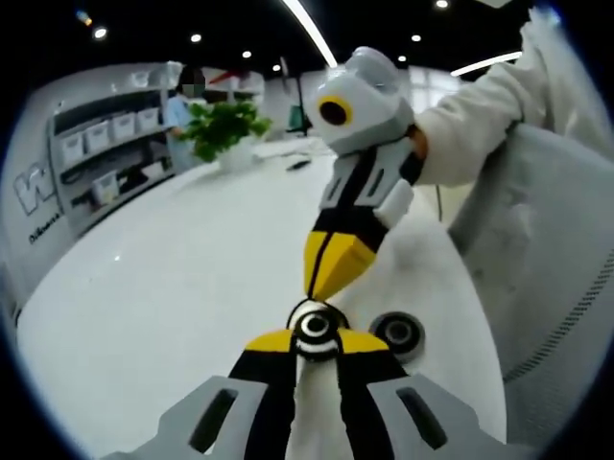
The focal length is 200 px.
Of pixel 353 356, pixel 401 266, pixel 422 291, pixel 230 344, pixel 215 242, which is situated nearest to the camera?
pixel 353 356

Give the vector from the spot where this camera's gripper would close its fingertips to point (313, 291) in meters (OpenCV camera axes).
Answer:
(-0.002, -0.020, 0.020)

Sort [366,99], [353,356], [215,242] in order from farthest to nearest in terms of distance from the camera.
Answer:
1. [215,242]
2. [366,99]
3. [353,356]

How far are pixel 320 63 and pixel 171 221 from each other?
16.473ft

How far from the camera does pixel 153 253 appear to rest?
0.895ft

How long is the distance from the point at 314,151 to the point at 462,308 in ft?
2.883

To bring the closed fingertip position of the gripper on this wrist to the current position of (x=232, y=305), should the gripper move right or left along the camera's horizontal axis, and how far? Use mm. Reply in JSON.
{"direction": "left", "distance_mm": 79}

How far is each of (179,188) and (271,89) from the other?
4267mm

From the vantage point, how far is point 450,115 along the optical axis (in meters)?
0.156

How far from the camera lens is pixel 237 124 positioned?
0.614 m

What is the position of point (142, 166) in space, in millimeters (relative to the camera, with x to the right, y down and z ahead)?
(-1995, -814, 1695)

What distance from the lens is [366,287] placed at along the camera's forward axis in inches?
7.25

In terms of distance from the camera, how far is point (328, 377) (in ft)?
0.377

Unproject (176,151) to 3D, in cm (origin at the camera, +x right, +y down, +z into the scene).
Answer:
(-153.0, -94.3, 180.3)

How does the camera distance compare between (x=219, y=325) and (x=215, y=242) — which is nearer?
(x=219, y=325)

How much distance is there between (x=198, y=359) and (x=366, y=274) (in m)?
0.178

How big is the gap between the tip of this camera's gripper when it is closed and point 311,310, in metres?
0.029

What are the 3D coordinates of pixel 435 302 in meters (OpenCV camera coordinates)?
(0.113, 0.062, 0.154)

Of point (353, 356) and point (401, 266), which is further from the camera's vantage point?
point (401, 266)

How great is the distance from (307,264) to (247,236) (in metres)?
0.168

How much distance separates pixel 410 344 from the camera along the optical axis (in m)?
0.109

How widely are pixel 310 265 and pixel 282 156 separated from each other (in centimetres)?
81.7

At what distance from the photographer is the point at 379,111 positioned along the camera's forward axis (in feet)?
0.392

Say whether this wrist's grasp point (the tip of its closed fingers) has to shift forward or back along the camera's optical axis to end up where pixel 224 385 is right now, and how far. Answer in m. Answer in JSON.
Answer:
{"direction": "back", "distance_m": 0.066}

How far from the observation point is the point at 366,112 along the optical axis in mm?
124

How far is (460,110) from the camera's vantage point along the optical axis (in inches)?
6.08

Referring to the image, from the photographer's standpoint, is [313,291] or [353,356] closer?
[353,356]
